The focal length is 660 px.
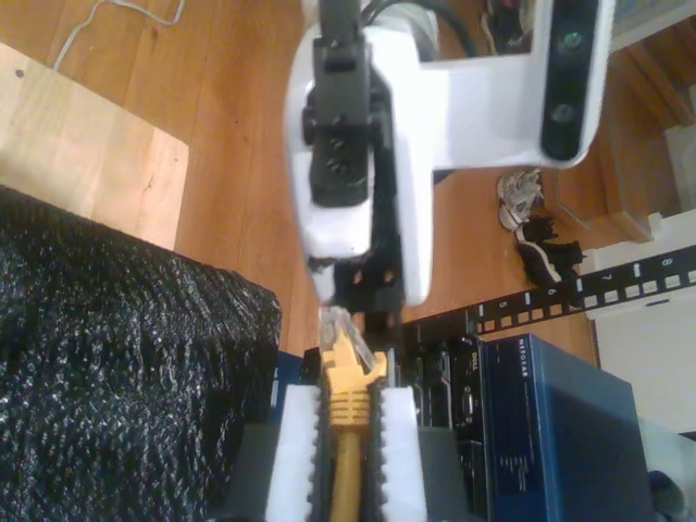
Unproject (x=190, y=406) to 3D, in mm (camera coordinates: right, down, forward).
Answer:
(-133, 119, 535)

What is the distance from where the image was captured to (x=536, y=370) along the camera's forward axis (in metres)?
0.530

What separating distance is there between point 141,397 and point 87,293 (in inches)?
3.47

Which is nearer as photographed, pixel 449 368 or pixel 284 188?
pixel 449 368

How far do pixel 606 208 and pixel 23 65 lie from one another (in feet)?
10.245

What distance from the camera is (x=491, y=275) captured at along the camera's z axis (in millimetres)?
2864

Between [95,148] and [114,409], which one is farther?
[95,148]

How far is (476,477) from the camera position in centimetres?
51.2

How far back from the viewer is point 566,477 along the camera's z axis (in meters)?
0.519

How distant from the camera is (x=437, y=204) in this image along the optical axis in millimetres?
2669

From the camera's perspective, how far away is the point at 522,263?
316.9 cm

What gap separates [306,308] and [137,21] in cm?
88.3

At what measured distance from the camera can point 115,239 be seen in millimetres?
515

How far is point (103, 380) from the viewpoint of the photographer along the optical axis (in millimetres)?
481

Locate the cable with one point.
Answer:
(345, 488)

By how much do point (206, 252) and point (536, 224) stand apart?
6.982 ft

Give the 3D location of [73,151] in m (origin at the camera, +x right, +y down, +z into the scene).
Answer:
(-0.258, -0.098, 0.609)

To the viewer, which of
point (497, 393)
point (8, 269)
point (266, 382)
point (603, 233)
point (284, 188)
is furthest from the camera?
point (603, 233)
